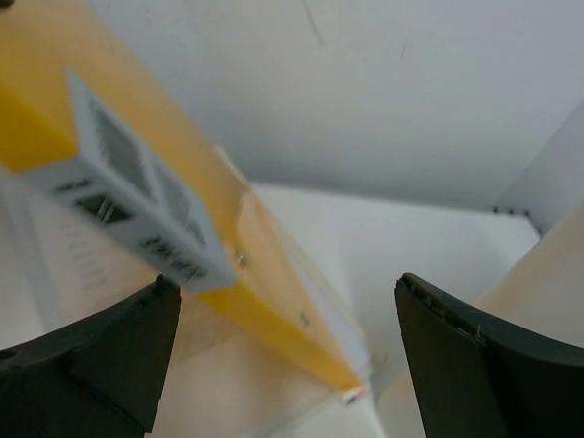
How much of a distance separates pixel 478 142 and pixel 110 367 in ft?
2.018

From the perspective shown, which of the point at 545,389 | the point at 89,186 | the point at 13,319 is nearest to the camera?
the point at 545,389

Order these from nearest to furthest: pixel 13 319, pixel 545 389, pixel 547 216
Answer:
pixel 545 389, pixel 13 319, pixel 547 216

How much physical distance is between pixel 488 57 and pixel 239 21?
0.319m

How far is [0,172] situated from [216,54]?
26.1 centimetres

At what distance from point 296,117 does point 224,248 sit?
41.5 centimetres

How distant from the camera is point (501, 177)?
0.643 metres

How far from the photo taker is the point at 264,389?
29.8cm

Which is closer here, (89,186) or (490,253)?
(89,186)

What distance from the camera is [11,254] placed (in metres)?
0.325

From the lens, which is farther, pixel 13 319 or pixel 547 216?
pixel 547 216

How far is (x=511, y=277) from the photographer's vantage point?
0.635ft

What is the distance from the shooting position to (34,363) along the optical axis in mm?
69

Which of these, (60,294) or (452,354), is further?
(60,294)

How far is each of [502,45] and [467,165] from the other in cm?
18.6

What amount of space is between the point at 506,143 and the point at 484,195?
0.346ft

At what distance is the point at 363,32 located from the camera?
46.1cm

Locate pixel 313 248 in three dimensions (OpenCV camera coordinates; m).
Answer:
(0.023, 0.031, 0.416)

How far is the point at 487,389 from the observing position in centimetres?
8.0

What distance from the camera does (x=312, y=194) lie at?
18.82 inches

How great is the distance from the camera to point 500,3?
452mm

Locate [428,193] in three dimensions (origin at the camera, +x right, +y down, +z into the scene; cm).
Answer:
(23.0, -4.2, 65.2)

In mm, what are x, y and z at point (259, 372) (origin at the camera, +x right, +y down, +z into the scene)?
(-25, 122, 305)
